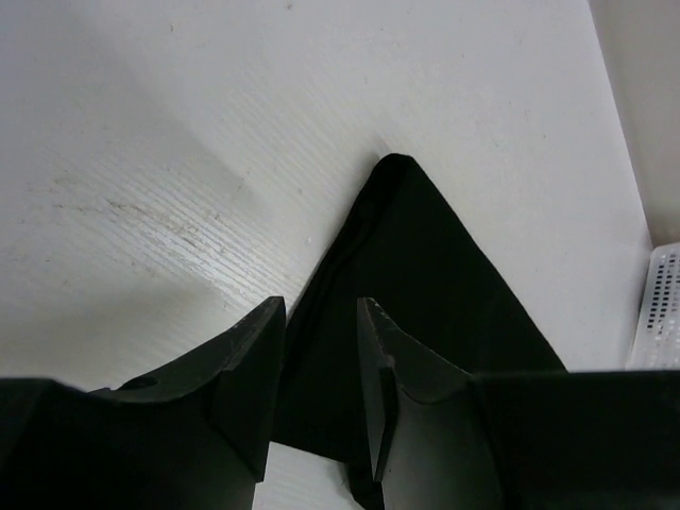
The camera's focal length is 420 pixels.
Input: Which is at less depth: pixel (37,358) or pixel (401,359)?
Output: Pixel (401,359) is closer.
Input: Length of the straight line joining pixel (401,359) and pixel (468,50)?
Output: ~28.5 centimetres
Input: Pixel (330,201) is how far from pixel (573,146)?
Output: approx 36.1 centimetres
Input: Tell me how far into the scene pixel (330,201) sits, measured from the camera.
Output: 21.9 centimetres from the camera.
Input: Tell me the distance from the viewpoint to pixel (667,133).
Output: It's 58.9 centimetres away.
